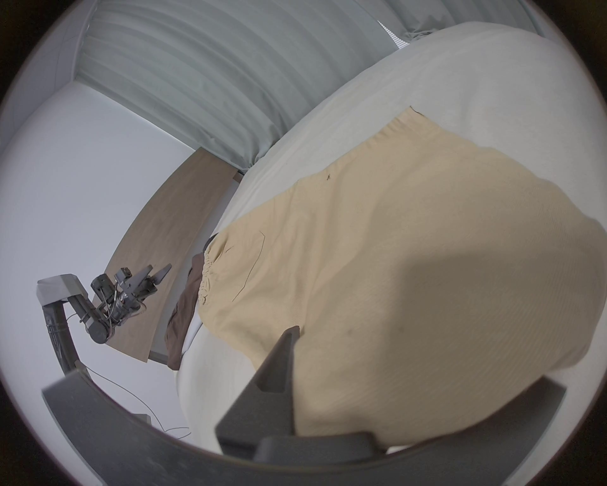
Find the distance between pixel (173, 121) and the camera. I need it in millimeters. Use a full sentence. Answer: The camera sees pixel (173, 121) at a depth of 890 millimeters.
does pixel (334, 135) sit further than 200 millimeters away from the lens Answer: Yes.
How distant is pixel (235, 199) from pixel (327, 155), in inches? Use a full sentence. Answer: The distance separating pixel (327, 155) and pixel (235, 199) is roughly 31.9 inches.
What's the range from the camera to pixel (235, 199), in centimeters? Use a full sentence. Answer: The camera sees pixel (235, 199) at a depth of 94.0 centimeters.
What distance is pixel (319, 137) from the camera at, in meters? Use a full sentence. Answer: The distance between the lens and pixel (319, 137) is 0.375 meters.
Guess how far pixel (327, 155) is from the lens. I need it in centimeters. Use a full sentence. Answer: Looking through the camera, pixel (327, 155) is about 28.2 centimeters away.
